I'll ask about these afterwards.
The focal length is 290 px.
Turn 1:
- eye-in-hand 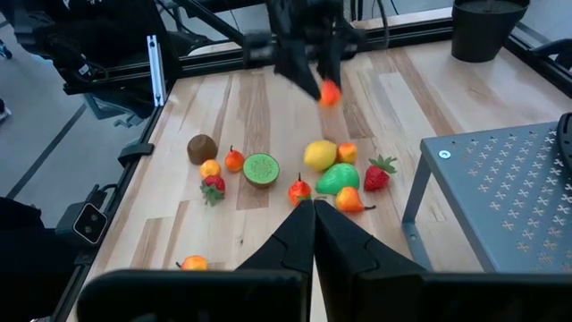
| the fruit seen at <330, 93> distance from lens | 0.380 meters |
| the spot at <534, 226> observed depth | 0.189 meters |
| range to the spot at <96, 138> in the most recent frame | 1.983 meters |
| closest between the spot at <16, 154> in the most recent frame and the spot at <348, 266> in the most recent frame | the spot at <348, 266> in the most recent frame |
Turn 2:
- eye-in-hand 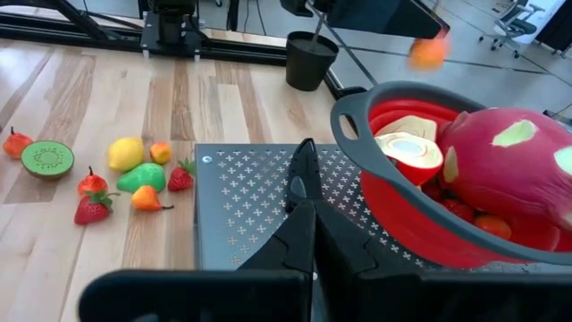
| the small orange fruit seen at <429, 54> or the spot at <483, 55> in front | the small orange fruit seen at <429, 54> |
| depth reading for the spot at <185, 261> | 0.337 meters |
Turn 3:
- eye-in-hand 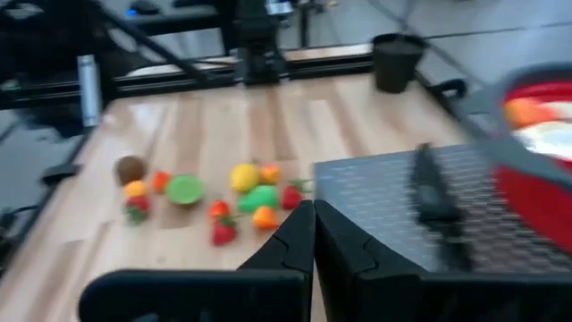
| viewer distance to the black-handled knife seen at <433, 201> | 0.240 meters |
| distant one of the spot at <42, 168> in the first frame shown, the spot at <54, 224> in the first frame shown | the spot at <42, 168> in the first frame shown |
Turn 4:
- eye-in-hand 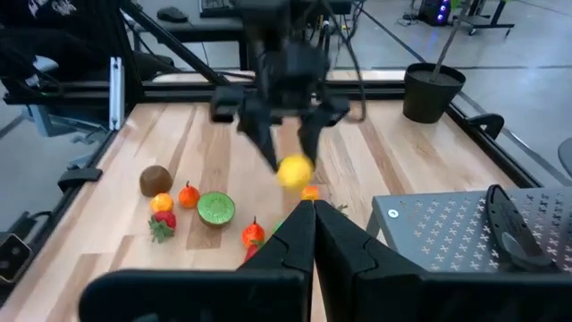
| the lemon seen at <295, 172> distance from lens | 0.326 meters |
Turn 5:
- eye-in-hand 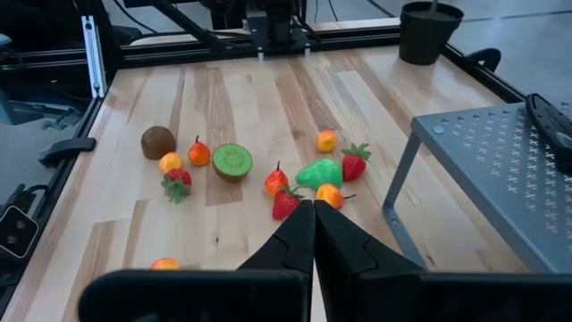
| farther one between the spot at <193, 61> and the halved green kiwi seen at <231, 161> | the spot at <193, 61> |
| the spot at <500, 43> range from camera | 2.873 meters |
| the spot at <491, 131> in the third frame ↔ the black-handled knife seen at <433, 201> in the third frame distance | 0.071 meters |
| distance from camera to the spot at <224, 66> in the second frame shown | 0.681 meters |
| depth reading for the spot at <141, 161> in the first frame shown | 0.503 meters |
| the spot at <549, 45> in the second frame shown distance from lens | 4.329 meters |
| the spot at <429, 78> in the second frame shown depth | 3.344 meters |
